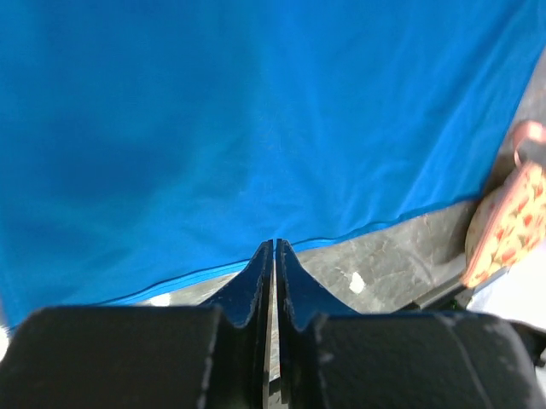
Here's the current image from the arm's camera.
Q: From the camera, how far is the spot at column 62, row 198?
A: 0.143 m
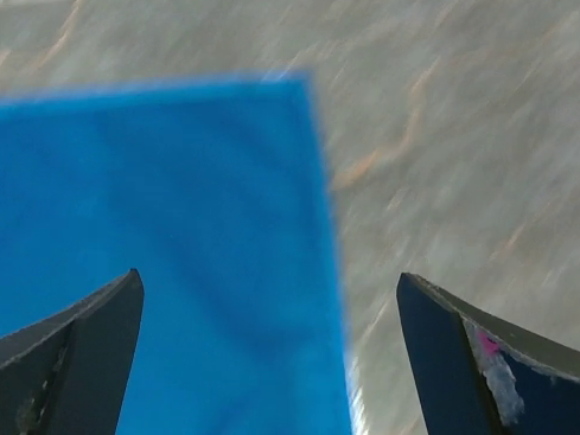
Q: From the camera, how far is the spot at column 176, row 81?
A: 0.311 m
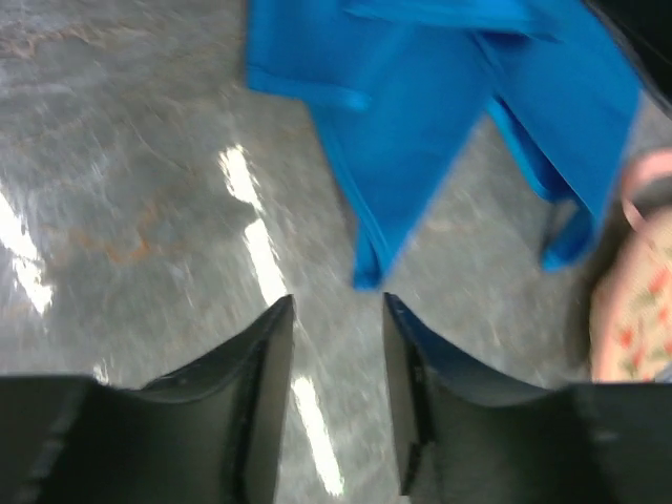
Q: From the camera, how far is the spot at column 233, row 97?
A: 0.179 m
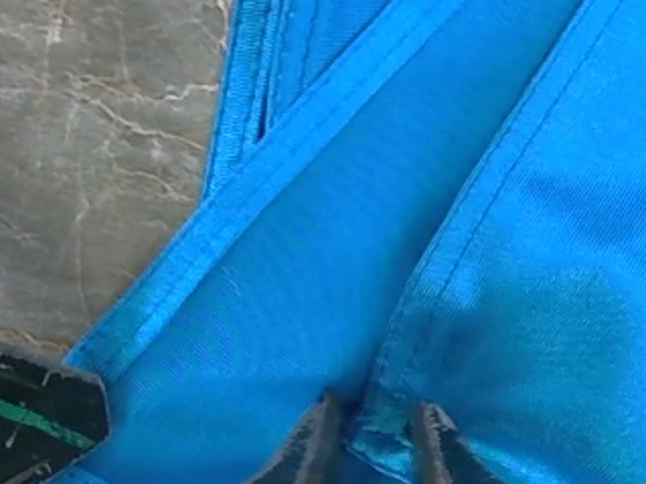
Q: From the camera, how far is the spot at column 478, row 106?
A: 0.143 m
